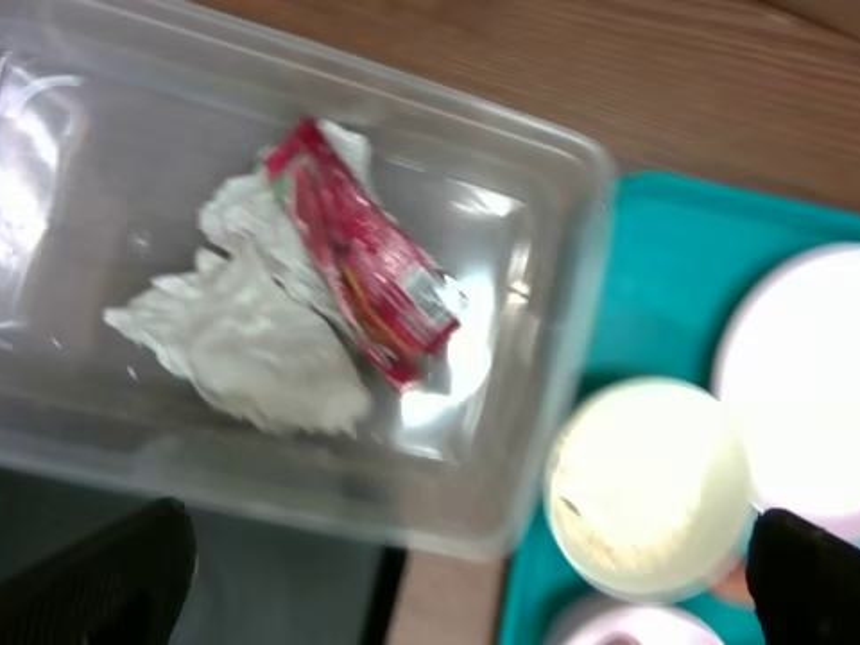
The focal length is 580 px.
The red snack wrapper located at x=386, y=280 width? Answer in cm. 4.5
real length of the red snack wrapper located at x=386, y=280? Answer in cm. 12.9
